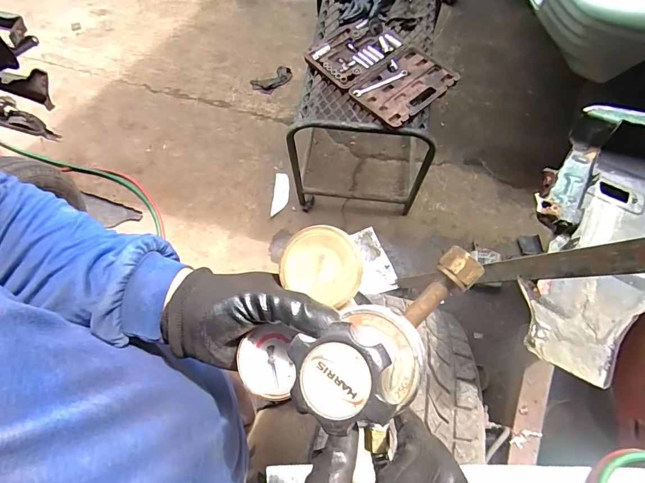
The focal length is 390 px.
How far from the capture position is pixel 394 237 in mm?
1575

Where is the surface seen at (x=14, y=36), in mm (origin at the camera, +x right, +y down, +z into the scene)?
(-864, -574, 1098)

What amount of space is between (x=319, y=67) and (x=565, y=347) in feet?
3.297

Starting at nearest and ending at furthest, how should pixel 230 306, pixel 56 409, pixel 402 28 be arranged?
pixel 56 409 → pixel 230 306 → pixel 402 28

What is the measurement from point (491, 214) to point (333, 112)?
820mm

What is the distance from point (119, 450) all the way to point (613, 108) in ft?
3.004

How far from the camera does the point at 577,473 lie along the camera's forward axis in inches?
22.36

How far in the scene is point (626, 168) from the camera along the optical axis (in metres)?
0.793

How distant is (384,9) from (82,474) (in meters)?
1.434

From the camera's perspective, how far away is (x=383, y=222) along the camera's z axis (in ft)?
5.231

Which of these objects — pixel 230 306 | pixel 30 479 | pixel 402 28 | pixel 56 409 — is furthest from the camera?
pixel 402 28

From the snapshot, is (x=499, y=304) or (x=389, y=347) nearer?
(x=389, y=347)

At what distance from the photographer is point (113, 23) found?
205.5cm

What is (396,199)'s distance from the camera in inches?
59.93

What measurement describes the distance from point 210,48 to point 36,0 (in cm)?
100.2

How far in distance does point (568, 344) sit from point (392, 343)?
1.647 ft

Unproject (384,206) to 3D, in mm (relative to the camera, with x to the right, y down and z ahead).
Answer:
(246, -140, 1564)

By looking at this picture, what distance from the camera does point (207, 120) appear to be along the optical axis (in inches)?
72.61

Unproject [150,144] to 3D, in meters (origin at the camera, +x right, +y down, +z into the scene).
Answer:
(-0.779, -0.440, 1.777)

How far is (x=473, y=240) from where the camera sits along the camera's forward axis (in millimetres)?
1517

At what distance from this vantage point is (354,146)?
1759 mm

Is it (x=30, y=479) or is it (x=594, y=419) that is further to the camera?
(x=594, y=419)

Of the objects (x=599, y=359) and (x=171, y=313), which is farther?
(x=599, y=359)
